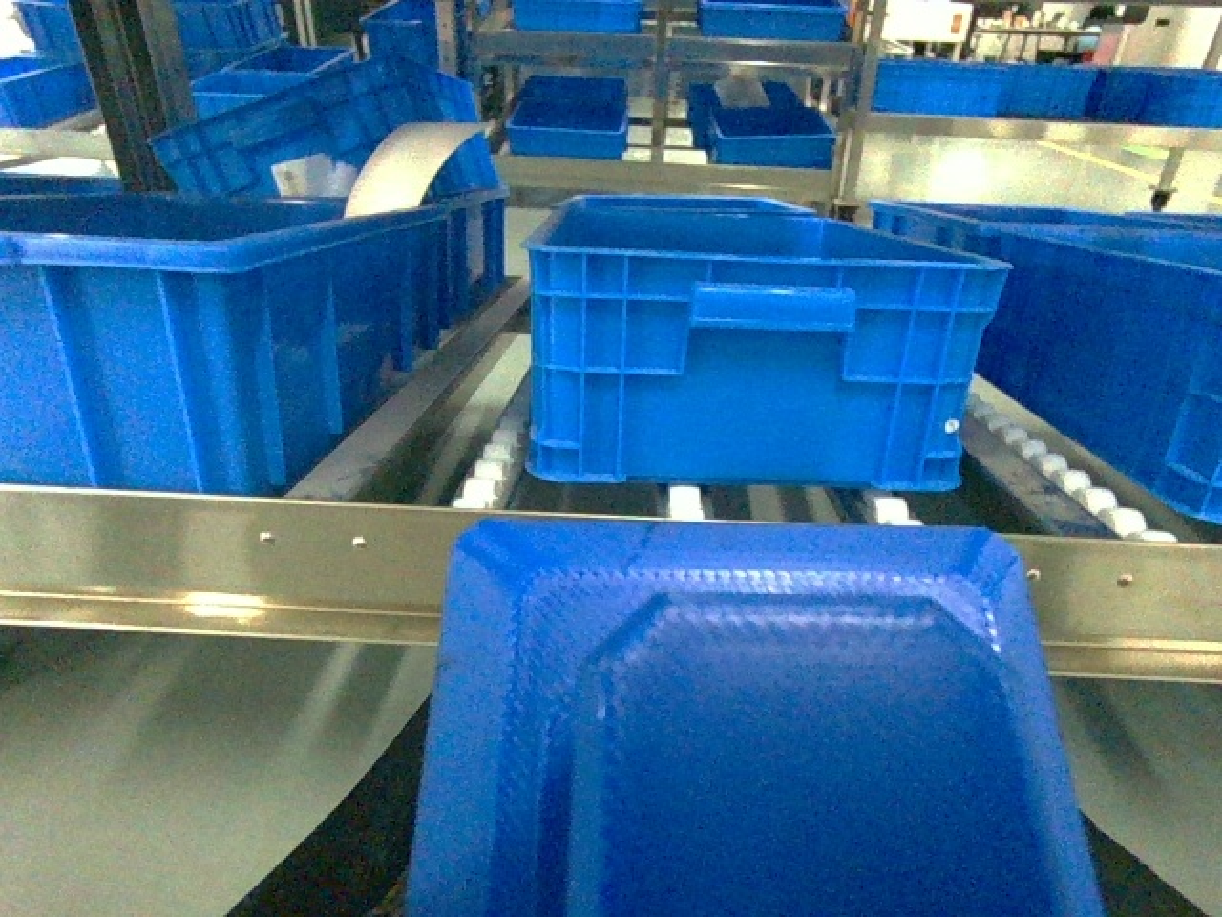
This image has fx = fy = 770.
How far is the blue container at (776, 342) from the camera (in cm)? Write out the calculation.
Real size: about 28.4 cm
Edge pixels: (533, 337), (978, 347)
Size in pixels = sqrt((978 - 533)^2 + (347 - 337)^2) = 445 px
Distance from the camera = focal length * real size / size in pixels = 770 * 28.4 / 445 = 49.1 cm
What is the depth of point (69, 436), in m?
0.44
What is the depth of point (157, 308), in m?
0.41
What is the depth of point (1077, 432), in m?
0.66
